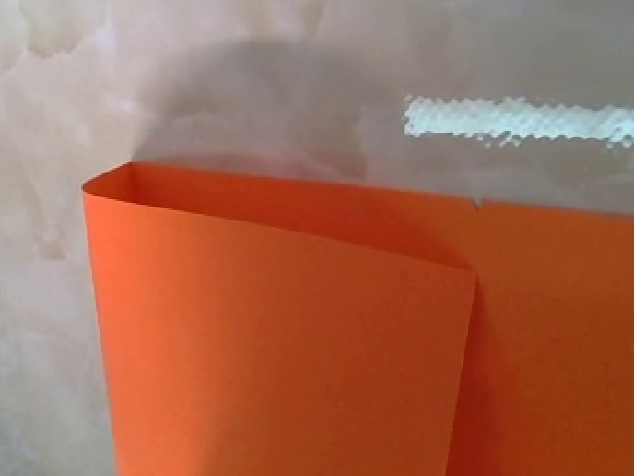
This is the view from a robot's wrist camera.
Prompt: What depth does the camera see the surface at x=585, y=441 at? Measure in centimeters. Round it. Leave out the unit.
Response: 9

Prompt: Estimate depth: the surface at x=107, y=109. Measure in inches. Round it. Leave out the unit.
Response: 5

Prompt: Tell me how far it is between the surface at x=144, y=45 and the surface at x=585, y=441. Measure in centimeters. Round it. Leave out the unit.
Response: 9

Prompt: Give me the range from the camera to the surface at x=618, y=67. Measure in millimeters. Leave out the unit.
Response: 79

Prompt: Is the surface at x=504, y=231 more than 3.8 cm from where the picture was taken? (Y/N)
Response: Y

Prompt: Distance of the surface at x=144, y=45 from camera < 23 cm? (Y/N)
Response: Y

